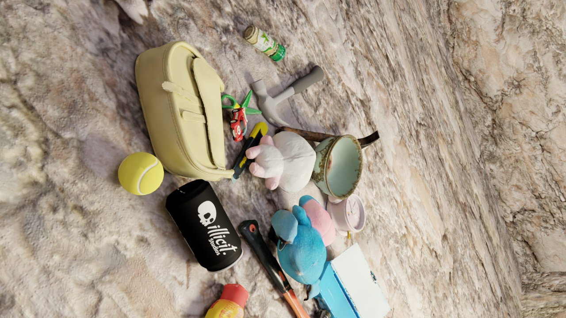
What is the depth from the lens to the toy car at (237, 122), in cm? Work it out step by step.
Edges: (234, 108), (241, 140)
True size across the line of sight ≈ 6.4 cm
Size in pixels = √((241 − 234)² + (140 − 108)²) = 33 px
Focal length ≈ 410 px
Distance from the camera = focal length × true size ÷ size in pixels = 410 × 6.4 ÷ 33 = 79.5 cm
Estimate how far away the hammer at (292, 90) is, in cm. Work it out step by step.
Edges: (253, 92), (324, 74)
True size across the line of sight ≈ 18.3 cm
Size in pixels = √((324 − 253)² + (92 − 74)²) = 73 px
Distance from the camera = focal length × true size ÷ size in pixels = 410 × 18.3 ÷ 73 = 102.8 cm
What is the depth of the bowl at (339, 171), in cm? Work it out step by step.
Edges: (340, 135), (341, 199)
True size across the line of sight ≈ 15.9 cm
Size in pixels = √((341 − 340)² + (199 − 135)²) = 64 px
Distance from the camera = focal length × true size ÷ size in pixels = 410 × 15.9 ÷ 64 = 101.9 cm
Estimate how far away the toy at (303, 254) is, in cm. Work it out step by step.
Edges: (305, 195), (305, 300)
True size across the line of sight ≈ 22.1 cm
Size in pixels = 300 − 195 = 105 px
Distance from the camera = focal length × true size ÷ size in pixels = 410 × 22.1 ÷ 105 = 86.3 cm
